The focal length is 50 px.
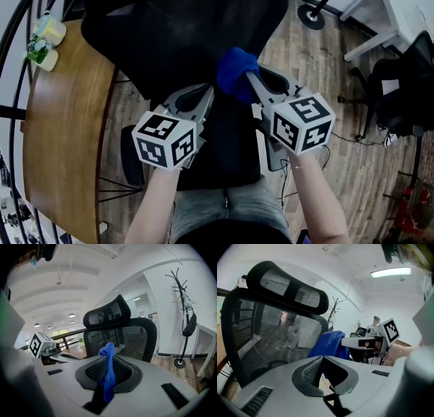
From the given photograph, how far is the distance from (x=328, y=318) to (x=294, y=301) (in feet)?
3.658

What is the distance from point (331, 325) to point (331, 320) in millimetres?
179

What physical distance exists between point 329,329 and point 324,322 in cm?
101.2

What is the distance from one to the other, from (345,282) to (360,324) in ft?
6.364

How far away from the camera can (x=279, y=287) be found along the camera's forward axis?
136mm

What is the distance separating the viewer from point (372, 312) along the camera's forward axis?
2.111 metres

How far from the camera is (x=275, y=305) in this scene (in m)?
0.152

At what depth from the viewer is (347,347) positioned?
15.2 centimetres

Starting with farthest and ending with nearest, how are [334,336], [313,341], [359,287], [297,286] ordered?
[359,287] → [313,341] → [297,286] → [334,336]

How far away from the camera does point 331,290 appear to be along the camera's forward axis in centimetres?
141.4

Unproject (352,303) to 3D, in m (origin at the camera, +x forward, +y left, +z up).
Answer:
(1.936, -1.103, 1.069)

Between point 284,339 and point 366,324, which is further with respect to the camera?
point 366,324

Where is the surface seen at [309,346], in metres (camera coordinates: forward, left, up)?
(0.304, 0.094, -0.092)

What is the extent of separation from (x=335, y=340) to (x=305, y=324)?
0.620 ft

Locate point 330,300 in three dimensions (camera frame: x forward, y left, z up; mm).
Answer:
(1487, -155, 877)

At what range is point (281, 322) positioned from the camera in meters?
0.184

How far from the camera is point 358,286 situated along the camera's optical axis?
181.7cm

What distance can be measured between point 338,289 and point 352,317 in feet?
3.895

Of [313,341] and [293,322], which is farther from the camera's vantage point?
[313,341]

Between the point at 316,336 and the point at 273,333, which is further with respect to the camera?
the point at 316,336

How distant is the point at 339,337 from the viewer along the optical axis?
0.158 meters

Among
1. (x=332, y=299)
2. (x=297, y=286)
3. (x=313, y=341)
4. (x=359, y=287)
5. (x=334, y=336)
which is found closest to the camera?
(x=334, y=336)

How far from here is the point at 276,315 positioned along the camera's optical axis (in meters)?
0.163
